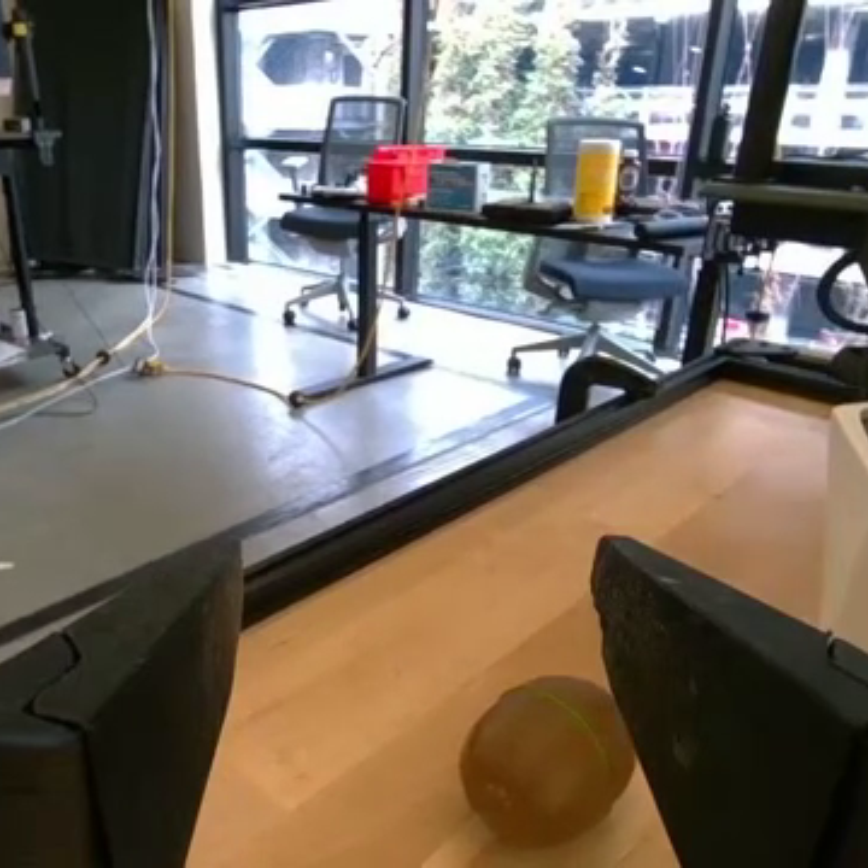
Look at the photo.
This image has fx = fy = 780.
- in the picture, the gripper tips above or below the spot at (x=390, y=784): Above
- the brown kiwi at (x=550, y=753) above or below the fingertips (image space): Below
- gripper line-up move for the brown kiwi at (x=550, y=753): Right: 6 cm; down: 13 cm
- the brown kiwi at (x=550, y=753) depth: 26 cm
